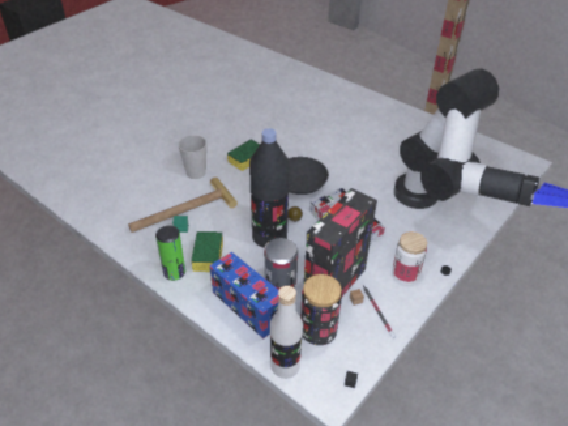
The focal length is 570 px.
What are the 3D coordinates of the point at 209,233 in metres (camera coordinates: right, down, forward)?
(-0.178, 0.049, 1.352)

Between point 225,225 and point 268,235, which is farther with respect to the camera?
point 225,225

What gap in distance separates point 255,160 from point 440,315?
1414 millimetres

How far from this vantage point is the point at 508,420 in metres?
2.012

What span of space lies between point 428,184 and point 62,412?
1.536 meters

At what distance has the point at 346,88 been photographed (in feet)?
6.259

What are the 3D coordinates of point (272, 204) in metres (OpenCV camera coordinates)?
(-0.027, -0.019, 1.272)

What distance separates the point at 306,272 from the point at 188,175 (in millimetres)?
533

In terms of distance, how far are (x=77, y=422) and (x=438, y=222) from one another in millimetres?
1419

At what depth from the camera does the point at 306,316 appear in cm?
112.5

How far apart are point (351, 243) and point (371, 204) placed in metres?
0.089

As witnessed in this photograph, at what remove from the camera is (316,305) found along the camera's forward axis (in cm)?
108.5

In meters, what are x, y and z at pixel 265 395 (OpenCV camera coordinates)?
(-0.067, 0.660, 2.058)

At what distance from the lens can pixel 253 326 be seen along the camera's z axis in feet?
3.892

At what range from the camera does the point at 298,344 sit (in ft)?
3.464

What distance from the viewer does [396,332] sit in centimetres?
120.4

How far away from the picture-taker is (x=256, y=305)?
44.65 inches

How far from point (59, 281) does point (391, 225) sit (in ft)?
5.280

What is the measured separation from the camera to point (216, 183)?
1.507 metres
